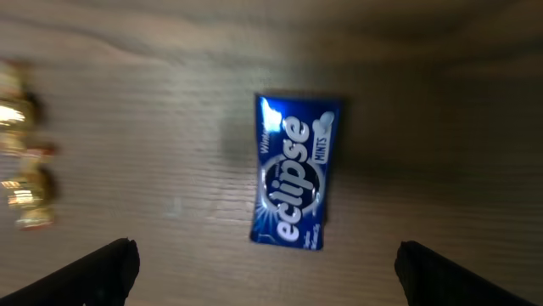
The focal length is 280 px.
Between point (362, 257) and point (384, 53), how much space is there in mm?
109

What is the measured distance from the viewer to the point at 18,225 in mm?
180

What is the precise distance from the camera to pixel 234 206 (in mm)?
156

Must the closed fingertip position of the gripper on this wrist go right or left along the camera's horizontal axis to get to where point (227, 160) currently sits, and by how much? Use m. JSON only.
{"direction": "left", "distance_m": 0.023}

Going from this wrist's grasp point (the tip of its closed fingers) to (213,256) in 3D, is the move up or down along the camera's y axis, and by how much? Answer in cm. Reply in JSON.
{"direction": "down", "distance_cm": 3.1}

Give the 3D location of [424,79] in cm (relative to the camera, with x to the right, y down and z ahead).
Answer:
(7.2, -3.5, 12.8)

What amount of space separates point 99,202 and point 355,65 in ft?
0.54

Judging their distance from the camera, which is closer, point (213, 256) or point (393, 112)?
point (393, 112)

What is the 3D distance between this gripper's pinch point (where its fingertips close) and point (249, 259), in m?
0.08

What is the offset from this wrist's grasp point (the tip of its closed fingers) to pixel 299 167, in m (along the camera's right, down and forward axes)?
(0.013, -0.025, 0.026)

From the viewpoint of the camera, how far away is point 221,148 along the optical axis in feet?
0.48

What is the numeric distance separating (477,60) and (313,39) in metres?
0.07

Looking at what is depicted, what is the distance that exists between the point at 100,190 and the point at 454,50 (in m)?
0.20

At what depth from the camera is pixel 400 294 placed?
16.2cm

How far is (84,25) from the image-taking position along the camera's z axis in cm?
13.8

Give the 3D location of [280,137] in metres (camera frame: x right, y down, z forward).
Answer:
(0.005, -0.008, 0.122)

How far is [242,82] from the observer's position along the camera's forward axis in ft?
0.45

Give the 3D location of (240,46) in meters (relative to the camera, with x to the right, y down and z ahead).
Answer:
(-0.014, -0.052, 0.132)

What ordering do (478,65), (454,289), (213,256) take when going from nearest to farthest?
(454,289), (478,65), (213,256)

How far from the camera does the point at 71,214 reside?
6.80 inches

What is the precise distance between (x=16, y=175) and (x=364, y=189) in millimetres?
206

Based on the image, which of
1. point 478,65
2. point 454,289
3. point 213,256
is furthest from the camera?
point 213,256

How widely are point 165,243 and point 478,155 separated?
0.584 feet

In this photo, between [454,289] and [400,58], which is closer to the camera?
[454,289]

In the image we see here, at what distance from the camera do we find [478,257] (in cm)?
15.0

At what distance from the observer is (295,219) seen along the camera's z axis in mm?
134
